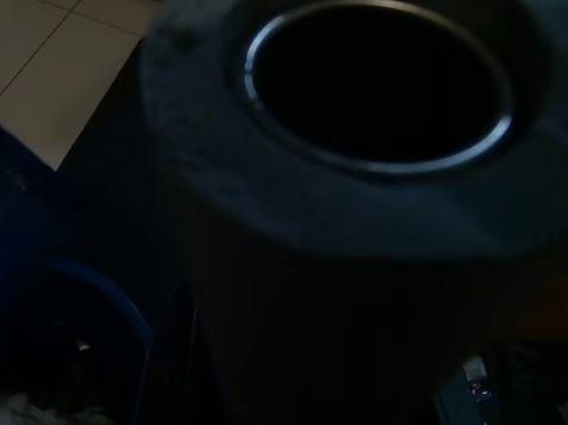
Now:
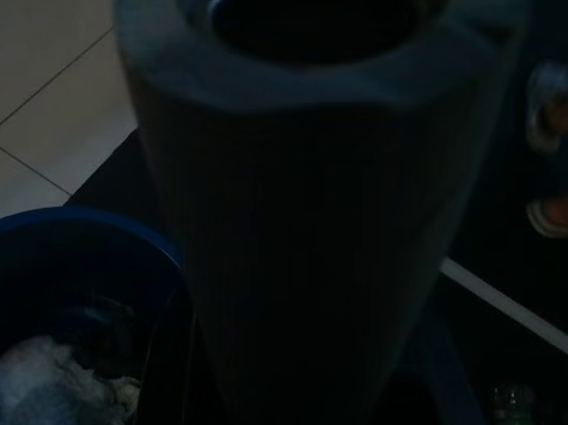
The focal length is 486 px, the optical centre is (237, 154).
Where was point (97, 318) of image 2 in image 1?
[51, 359]
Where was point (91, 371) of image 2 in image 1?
[53, 411]
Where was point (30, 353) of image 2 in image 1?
out of view
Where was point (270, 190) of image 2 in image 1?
on the gripper
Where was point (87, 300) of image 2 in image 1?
[36, 344]
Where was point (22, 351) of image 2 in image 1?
out of view
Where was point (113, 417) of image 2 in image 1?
out of view
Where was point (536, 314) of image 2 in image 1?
hidden
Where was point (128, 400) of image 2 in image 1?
out of view
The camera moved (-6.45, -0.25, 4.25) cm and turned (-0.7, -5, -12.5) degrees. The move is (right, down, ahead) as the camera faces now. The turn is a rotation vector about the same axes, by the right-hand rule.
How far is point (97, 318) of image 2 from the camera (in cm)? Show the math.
Same point in image 1: (51, 359)
Lens distortion: small
Corrected for the turn = (51, 359) rotated by (0.7, 5, 12.5) degrees = (61, 307)
Disparity in x = 61 − 97 = -36 px
Pixels from centre = 61 − 237 = -176 px
Depth = (focal length × move right − pixels from centre × move ahead) / disparity = (486 × (-6.45) − (-176) × 4.25) / (-36) = (-3134.7 − (-748)) / (-36) = -2386.7 / (-36) = 66.3 cm
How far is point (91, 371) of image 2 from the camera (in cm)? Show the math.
Same point in image 1: (53, 411)
Lens distortion: small
Corrected for the turn = (53, 411) rotated by (0.7, 5, 12.5) degrees = (53, 356)
Disparity in x = 53 − 91 = -38 px
Pixels from centre = 53 − 237 = -184 px
Depth = (focal length × move right − pixels from centre × move ahead) / disparity = (486 × (-6.45) − (-184) × 4.25) / (-38) = (-3134.7 − (-782)) / (-38) = -2352.7 / (-38) = 61.9 cm
